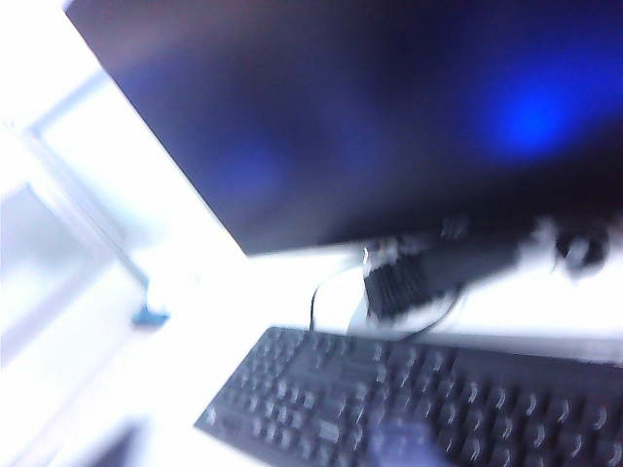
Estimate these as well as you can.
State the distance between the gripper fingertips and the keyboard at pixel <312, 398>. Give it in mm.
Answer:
~309 millimetres
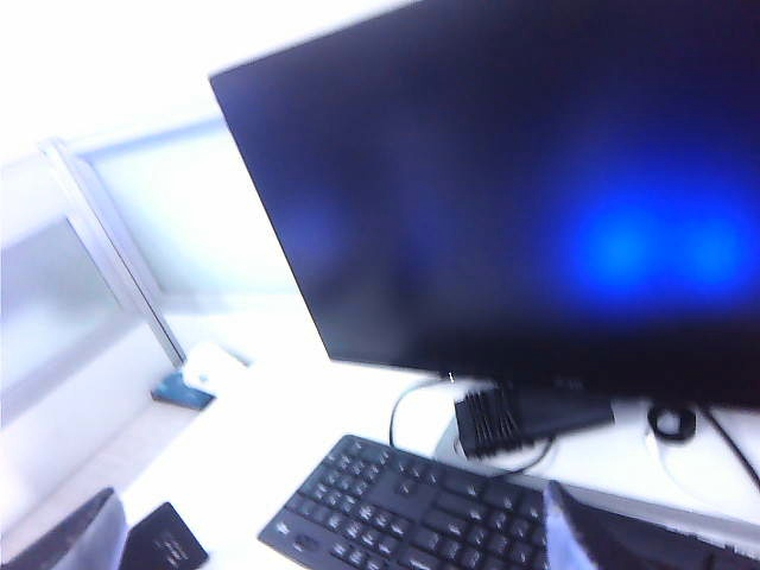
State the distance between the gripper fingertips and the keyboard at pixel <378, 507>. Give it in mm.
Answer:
~436 millimetres
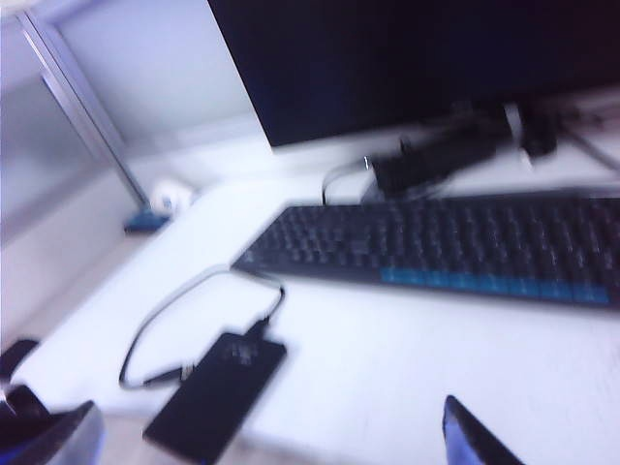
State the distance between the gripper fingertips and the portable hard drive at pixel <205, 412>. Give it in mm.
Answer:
~305 millimetres
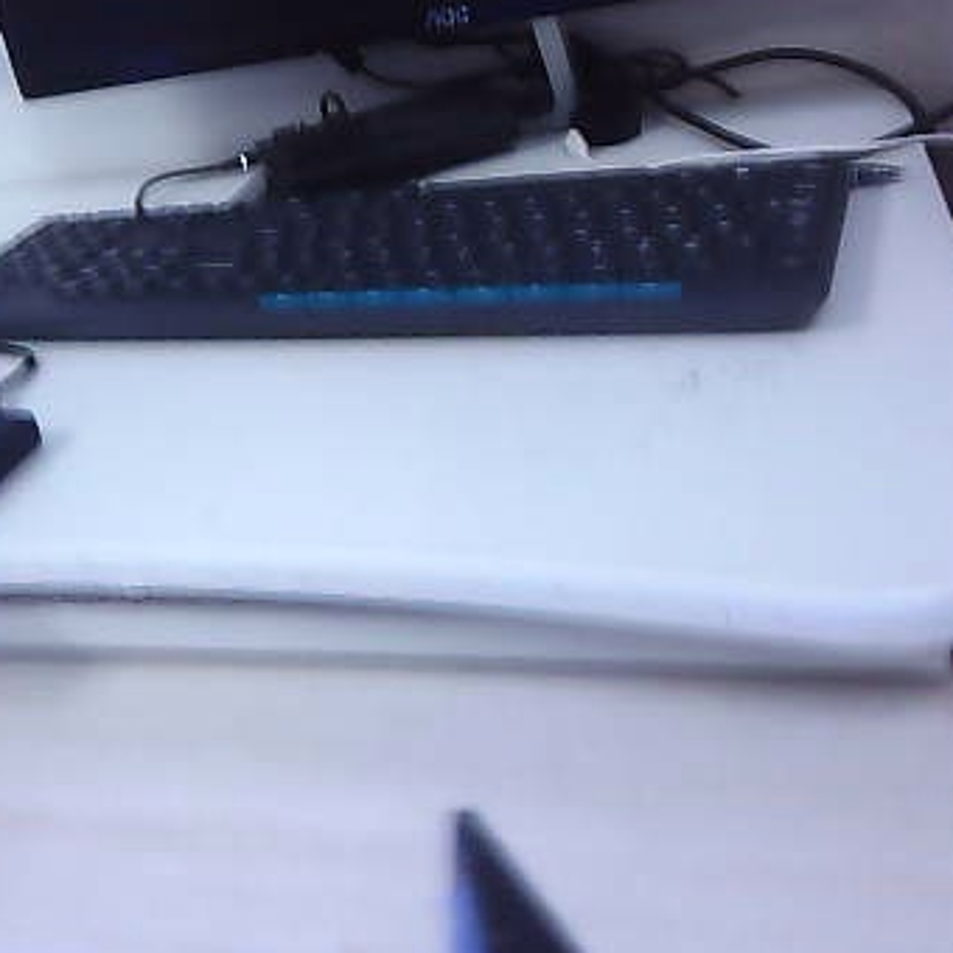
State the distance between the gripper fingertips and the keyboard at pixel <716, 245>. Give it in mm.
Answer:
~444 millimetres
